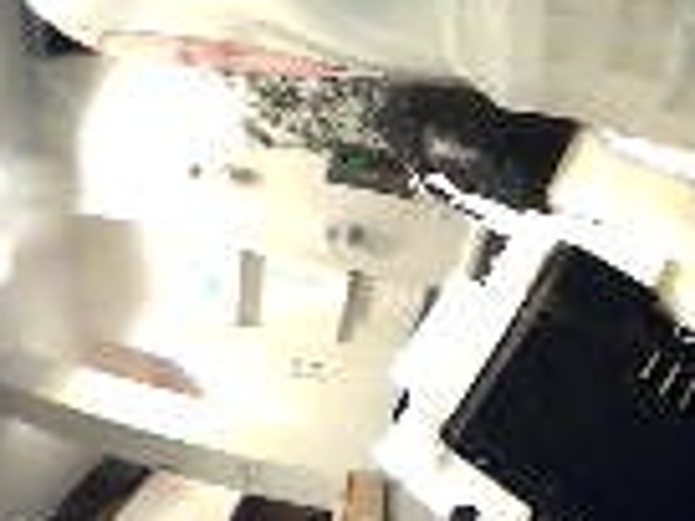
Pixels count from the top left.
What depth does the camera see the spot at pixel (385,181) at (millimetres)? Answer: 3036 mm
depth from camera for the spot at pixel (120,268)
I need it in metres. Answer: 3.863 m
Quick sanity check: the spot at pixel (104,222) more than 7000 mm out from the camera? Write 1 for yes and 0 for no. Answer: 0
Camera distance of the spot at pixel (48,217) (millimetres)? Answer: 3616 mm
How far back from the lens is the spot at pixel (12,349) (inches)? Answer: 124.3 in
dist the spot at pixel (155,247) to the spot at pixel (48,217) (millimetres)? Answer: 1366 mm
